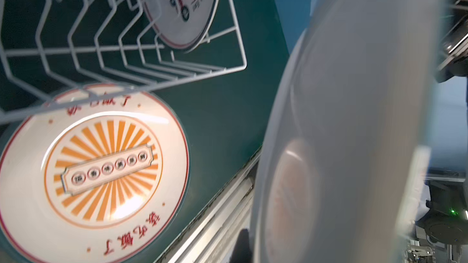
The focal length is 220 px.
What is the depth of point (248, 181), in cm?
48.4
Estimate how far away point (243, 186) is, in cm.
47.0
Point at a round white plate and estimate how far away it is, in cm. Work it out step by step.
Location: (88, 175)
Opposite edges: (53, 111), (129, 257)
Size in pixels = sqrt((129 - 53)**2 + (257 - 111)**2) = 165 px
Physical size ~ 18.0 cm
Depth = focal length * physical size / size in pixels = 220 * 18.0 / 165 = 24.0 cm
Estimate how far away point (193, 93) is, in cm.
38.0
